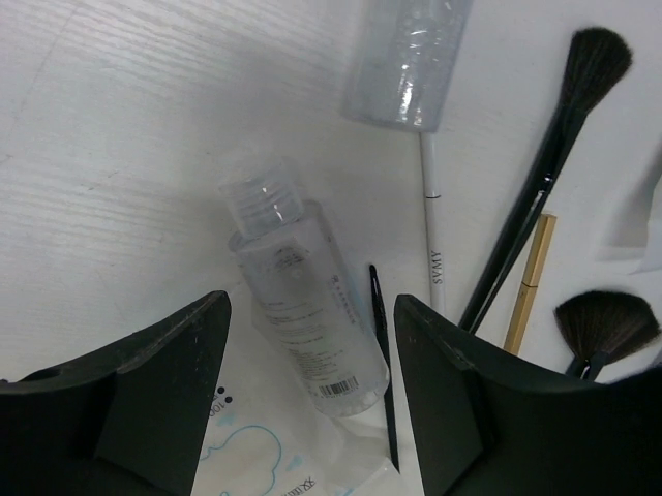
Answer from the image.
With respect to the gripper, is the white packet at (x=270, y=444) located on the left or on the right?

Left.

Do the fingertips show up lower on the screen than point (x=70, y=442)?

No.

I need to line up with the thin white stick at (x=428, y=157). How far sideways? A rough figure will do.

Right 5 centimeters.

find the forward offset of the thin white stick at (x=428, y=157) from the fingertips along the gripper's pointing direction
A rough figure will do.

7 centimeters.

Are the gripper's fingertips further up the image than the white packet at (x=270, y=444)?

Yes.

